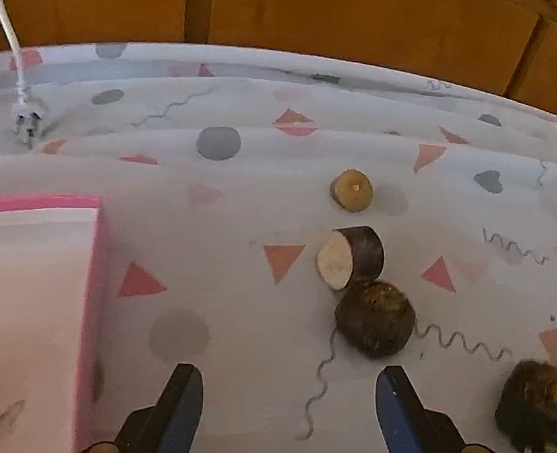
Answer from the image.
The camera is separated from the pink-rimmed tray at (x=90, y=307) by 0.16 m.
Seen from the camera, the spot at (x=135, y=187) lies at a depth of 0.25 m.
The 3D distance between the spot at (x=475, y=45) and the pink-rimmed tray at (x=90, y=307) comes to 0.46 m.
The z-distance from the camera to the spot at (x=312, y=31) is 0.39 m.
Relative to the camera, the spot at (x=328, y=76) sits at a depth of 0.40 m.
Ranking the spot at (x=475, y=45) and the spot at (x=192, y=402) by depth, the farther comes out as the spot at (x=475, y=45).
